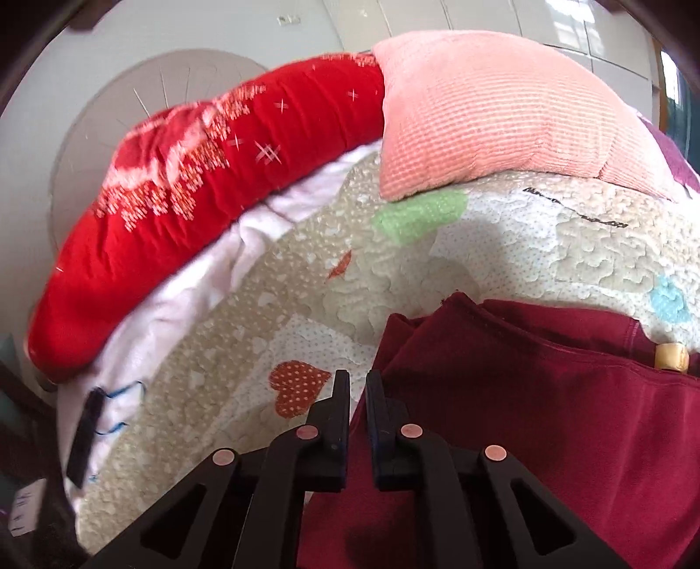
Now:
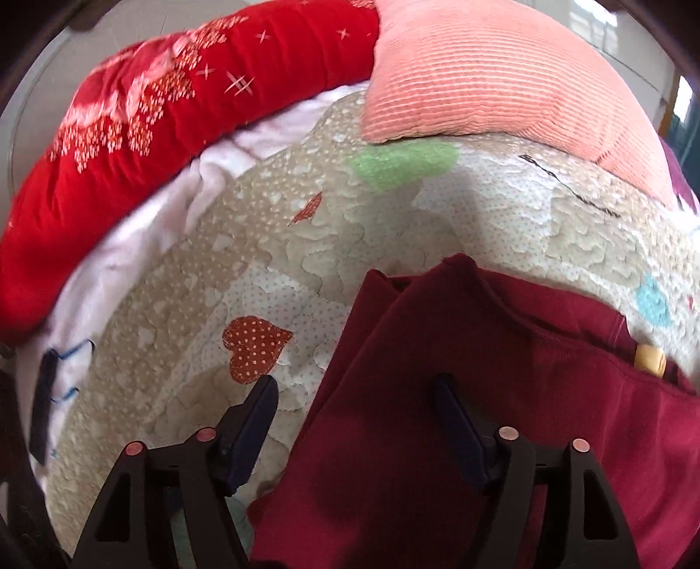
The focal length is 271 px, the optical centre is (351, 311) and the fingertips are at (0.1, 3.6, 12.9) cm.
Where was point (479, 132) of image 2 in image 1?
[485, 174]
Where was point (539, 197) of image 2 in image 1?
[544, 226]
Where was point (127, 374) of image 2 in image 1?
[178, 411]
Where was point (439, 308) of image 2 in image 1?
[448, 340]
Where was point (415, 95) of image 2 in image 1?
[421, 151]
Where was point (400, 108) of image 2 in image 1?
[410, 165]
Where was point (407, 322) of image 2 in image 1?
[421, 354]
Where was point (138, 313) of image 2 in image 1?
[190, 359]
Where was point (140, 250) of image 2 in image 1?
[189, 305]
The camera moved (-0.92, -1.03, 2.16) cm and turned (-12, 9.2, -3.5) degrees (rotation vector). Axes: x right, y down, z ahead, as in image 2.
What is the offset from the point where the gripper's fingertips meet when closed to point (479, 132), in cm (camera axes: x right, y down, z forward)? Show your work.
Match in image 1: (485, 174)
Lens distortion: too large to triangulate
Depth ≈ 19.4 cm
Right of the camera ≈ 12.2 cm
Down from the camera ≈ -17.0 cm
Offset = (right, down, depth) − fingertips = (12.2, -17.0, 19.4) − (0.1, 3.6, 12.9) = (12.1, -20.6, 6.5) cm
Between the fingers? no
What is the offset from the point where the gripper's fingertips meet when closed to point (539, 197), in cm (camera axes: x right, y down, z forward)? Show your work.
Match in image 1: (544, 226)
Lens distortion: large, but it has little effect on this depth
Without the rotation = (544, 226) rotated by (12, -9.2, 3.5) degrees = (503, 182)
Parallax in x = 503 − 539 = -36 px
Pixels from centre = 503 − 351 = 152 px
Depth = (focal length × move right − pixels from centre × move ahead) / parallax = (271 × (-0.92) − 152 × 2.16) / (-36) = (-249.32 − 328.32) / (-36) = -577.64 / (-36) = 16.0 cm
Right of the camera ≈ 14.7 cm
Down from the camera ≈ -8.9 cm
Offset = (right, down, depth) − fingertips = (14.7, -8.9, 16.0) − (0.1, 3.6, 12.9) = (14.6, -12.5, 3.1) cm
Between the fingers? no
